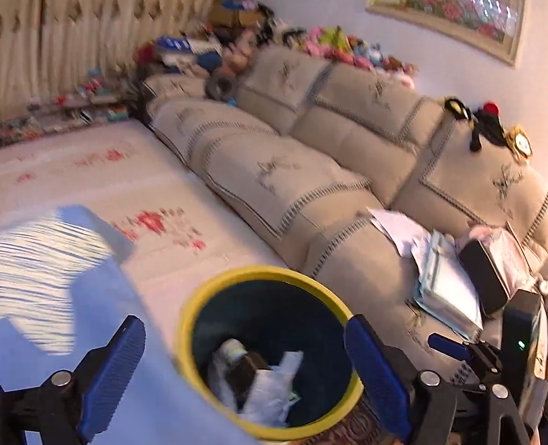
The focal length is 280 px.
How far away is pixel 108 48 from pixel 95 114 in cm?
70.6

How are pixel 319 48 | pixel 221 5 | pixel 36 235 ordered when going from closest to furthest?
pixel 36 235
pixel 319 48
pixel 221 5

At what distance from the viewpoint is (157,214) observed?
117.7 cm

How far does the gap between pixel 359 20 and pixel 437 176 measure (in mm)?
1212

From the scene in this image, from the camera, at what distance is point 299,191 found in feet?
3.450

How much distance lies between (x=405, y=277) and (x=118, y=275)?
0.797 meters

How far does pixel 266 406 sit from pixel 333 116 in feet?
4.889

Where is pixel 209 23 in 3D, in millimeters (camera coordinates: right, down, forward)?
(-528, -1865, 2094)

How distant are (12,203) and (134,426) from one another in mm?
1473

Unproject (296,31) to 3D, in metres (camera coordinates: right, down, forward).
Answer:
(0.211, -1.441, 1.770)

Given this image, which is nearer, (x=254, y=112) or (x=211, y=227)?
(x=211, y=227)

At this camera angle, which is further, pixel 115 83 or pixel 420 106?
pixel 115 83

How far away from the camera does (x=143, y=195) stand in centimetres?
127.1

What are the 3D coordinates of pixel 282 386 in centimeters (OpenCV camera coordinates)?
(1.8, 24.4, 37.4)

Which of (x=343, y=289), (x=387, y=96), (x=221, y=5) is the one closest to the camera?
(x=343, y=289)

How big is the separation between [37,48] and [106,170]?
162.0 centimetres

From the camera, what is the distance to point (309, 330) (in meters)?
0.407

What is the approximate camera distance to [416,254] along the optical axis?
0.838 meters

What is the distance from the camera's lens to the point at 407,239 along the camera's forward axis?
0.953 meters

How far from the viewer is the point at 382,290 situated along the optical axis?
0.793 m

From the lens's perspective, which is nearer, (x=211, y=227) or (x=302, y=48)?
(x=211, y=227)

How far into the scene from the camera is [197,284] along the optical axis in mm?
932

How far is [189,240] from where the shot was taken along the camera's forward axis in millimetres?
1099
